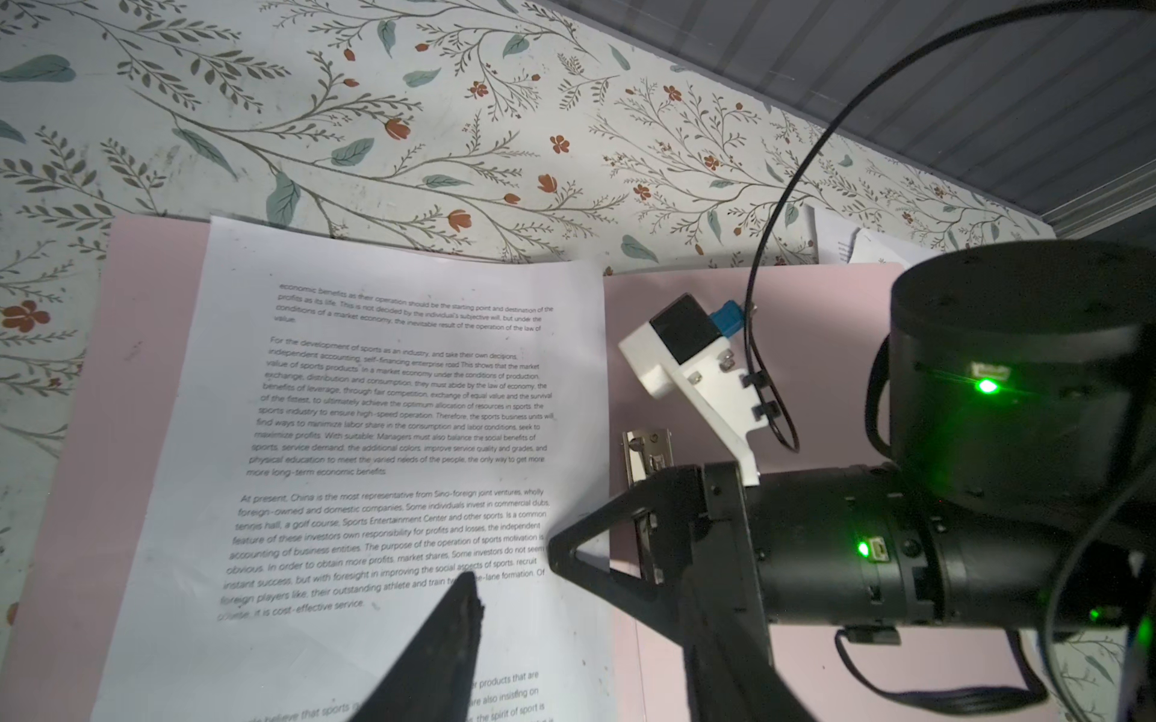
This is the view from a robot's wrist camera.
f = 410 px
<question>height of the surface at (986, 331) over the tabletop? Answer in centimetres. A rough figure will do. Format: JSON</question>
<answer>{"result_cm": 18}</answer>
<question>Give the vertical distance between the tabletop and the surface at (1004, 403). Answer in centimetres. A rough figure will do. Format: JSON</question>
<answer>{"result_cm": 17}</answer>
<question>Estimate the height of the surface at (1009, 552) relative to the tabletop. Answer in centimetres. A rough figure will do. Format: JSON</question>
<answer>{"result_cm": 14}</answer>
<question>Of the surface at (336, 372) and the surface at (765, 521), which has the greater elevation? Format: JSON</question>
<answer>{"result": "surface at (765, 521)"}</answer>
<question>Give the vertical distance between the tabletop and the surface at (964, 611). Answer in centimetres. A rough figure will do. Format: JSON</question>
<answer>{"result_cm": 13}</answer>
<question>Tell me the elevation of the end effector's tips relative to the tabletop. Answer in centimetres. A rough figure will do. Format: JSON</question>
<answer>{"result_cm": 13}</answer>
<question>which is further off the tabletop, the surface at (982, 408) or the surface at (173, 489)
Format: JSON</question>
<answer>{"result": "surface at (982, 408)"}</answer>
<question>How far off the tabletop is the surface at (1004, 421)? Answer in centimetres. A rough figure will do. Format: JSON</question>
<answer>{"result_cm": 17}</answer>
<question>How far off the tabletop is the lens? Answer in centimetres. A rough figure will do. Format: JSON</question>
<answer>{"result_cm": 23}</answer>
